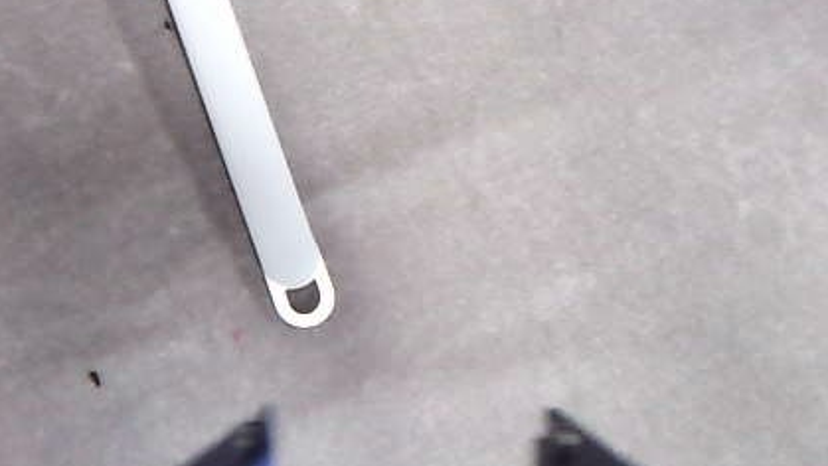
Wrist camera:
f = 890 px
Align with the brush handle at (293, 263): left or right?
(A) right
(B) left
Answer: (B)
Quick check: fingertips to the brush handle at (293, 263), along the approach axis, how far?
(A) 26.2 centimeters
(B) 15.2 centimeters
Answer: (B)
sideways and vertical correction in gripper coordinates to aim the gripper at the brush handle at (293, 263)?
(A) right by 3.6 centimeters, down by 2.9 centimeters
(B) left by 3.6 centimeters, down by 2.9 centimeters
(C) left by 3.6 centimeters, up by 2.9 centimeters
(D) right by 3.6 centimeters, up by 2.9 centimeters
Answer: (B)
